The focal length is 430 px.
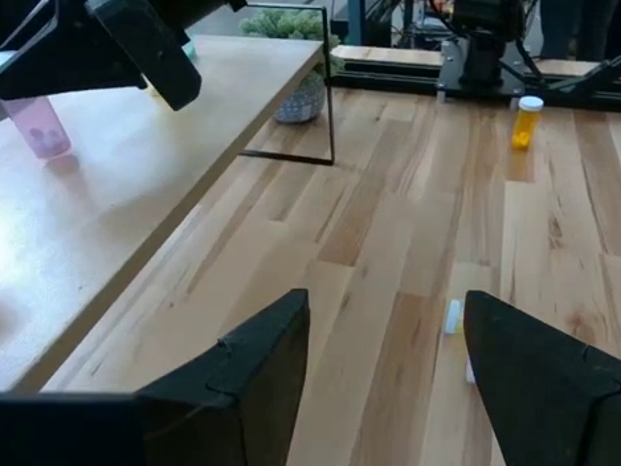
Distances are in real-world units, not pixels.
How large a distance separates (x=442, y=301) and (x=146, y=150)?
10.22 inches

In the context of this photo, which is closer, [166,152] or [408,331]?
[166,152]

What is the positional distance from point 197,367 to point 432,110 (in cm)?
61.3

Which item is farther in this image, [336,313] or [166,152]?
[336,313]

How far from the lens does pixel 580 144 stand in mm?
512

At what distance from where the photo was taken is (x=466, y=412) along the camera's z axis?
289 millimetres

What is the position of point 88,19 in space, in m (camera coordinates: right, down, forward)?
(-0.120, -0.117, 0.247)

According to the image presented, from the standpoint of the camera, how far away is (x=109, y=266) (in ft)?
0.726

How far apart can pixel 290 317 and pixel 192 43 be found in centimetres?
42.5

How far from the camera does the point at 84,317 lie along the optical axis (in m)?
0.203

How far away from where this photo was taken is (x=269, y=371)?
0.069 metres

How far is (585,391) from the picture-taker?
5.7 centimetres

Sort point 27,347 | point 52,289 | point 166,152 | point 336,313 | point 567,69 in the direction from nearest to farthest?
point 27,347 < point 52,289 < point 166,152 < point 336,313 < point 567,69

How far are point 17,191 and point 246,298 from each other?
0.184 m

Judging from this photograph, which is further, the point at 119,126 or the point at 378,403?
the point at 119,126

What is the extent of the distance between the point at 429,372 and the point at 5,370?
254mm

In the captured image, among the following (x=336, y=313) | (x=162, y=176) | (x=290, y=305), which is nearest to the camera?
(x=290, y=305)

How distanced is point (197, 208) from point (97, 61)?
0.247 meters

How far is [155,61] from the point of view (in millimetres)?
251

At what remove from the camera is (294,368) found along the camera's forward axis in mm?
86

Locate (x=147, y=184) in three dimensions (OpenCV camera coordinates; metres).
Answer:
(-0.098, -0.029, 0.272)

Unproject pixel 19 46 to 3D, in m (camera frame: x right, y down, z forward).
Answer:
(-0.166, -0.107, 0.264)

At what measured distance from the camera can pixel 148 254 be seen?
0.776 feet
